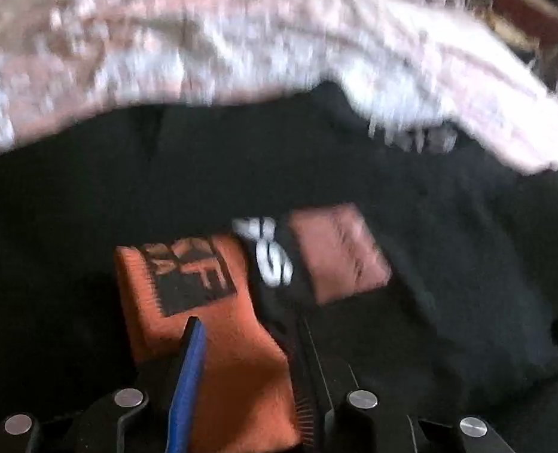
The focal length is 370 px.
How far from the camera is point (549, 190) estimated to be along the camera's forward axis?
0.254 meters

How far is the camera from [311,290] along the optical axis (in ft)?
0.527

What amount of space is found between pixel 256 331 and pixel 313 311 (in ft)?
0.112

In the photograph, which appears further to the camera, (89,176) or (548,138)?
(548,138)

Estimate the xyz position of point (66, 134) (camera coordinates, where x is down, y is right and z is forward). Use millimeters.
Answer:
(-51, -113, 171)

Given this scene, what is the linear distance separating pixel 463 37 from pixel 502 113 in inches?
14.04

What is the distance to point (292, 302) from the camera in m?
0.154

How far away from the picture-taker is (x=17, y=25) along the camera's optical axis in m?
0.302

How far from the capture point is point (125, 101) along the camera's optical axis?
23.6 cm

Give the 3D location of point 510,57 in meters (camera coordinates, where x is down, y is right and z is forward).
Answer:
(-0.410, 0.568, 0.695)

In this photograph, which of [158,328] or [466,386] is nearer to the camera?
[158,328]

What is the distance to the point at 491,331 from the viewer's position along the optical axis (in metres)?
0.175

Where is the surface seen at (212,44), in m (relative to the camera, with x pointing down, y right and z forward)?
(-0.167, -0.058, 0.303)

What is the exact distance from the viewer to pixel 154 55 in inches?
11.07

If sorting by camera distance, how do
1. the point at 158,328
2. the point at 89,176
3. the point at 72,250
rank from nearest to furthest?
the point at 158,328, the point at 72,250, the point at 89,176

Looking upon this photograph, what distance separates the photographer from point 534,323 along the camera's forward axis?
194 mm

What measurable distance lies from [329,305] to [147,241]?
3.36 inches

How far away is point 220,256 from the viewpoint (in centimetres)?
14.5

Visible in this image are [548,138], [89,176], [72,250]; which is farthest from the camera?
[548,138]

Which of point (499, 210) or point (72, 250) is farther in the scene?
point (499, 210)

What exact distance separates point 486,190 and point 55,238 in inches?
11.37

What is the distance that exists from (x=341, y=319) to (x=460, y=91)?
1.293ft

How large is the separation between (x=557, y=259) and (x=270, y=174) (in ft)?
0.760
